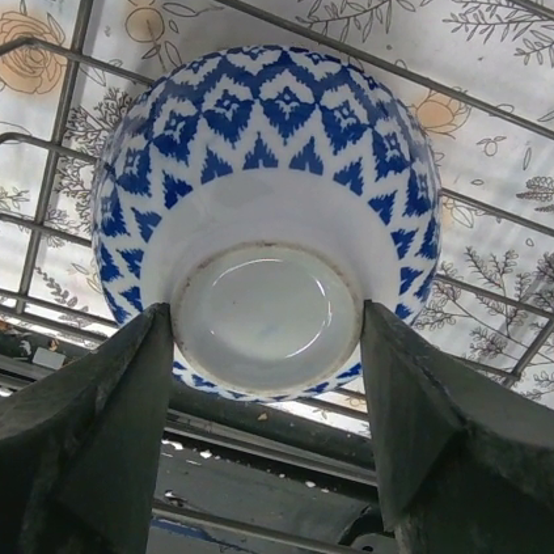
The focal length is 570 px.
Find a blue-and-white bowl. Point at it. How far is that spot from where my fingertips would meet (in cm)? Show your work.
Where the fingertips would meet: pixel (266, 316), depth ≈ 14.9 cm
Blue-and-white bowl: pixel (266, 181), depth ≈ 14.0 cm
Ahead = object depth − fingertip depth = 14.0 − 14.9 = -0.9 cm
Right of the fingertips ≈ 0.0 cm
Down from the fingertips ≈ -3.4 cm
Total distance = √(ahead² + right² + down²) = √((-0.9)² + 0.0² + (-3.4)²) = 3.5 cm
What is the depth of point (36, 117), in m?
0.200
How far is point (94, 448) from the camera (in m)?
0.084
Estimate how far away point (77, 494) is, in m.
0.076
